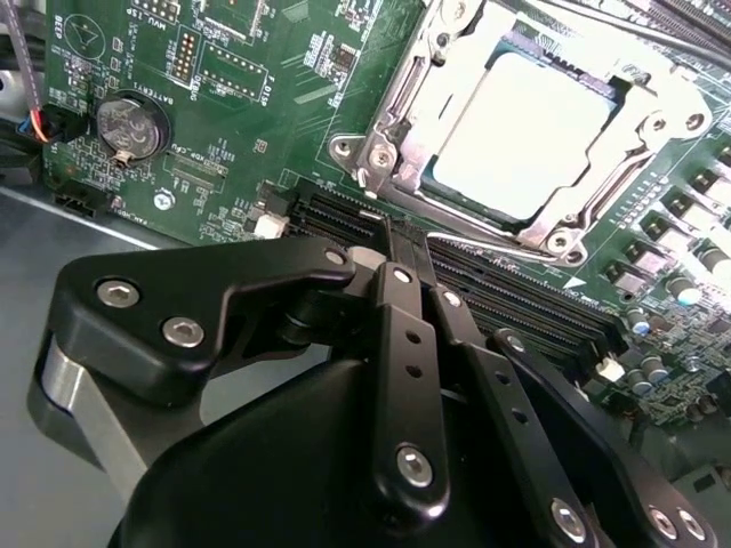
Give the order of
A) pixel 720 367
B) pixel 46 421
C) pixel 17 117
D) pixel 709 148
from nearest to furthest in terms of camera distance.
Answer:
pixel 46 421 → pixel 709 148 → pixel 17 117 → pixel 720 367

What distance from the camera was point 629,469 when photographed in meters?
0.087

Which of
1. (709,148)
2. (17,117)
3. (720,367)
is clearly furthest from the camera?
(720,367)

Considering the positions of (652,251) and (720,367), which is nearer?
(652,251)

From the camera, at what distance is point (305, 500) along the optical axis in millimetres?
62

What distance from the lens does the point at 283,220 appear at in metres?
0.150

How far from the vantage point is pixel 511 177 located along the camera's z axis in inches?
5.67

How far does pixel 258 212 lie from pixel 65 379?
0.320 ft

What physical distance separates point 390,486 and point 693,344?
0.618 ft

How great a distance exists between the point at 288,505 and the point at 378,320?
1.80 inches

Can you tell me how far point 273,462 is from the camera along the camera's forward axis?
2.56 inches

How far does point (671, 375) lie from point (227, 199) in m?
0.205

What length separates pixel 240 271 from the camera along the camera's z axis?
0.309ft

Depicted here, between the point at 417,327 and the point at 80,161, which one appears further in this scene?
the point at 80,161

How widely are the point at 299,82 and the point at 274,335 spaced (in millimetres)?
79

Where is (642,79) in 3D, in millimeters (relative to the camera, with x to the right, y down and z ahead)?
(81, -55, 129)

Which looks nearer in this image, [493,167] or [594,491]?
[594,491]

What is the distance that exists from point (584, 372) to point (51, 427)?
0.181 metres

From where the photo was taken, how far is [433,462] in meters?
0.067

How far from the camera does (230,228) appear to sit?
0.173 metres

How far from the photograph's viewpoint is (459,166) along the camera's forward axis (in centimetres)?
14.3

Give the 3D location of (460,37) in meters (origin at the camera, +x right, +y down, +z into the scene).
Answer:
(0.027, -0.065, 0.125)

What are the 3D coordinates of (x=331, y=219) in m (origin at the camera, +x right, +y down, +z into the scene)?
(-0.012, -0.018, 0.163)
